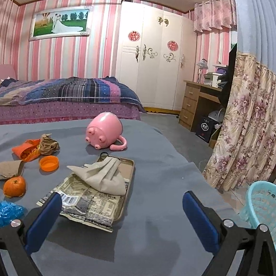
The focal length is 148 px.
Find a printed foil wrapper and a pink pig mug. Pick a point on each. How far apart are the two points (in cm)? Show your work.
Printed foil wrapper: pixel (87, 203), depth ≈ 17.1 cm
Pink pig mug: pixel (105, 133), depth ≈ 32.5 cm
Difference across the image ≈ 10.2 cm
Depth difference = 32.5 − 17.1 = 15.4 cm
Straight-line distance = √(difference across the image² + depth difference²) = √(10.2² + 15.4²) = 18.5 cm
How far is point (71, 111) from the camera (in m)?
1.148
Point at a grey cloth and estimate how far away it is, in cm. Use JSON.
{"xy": [106, 176], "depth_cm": 20.8}
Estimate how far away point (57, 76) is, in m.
2.633
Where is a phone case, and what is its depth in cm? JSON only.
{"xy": [129, 177], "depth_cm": 25.8}
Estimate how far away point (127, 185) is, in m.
0.240
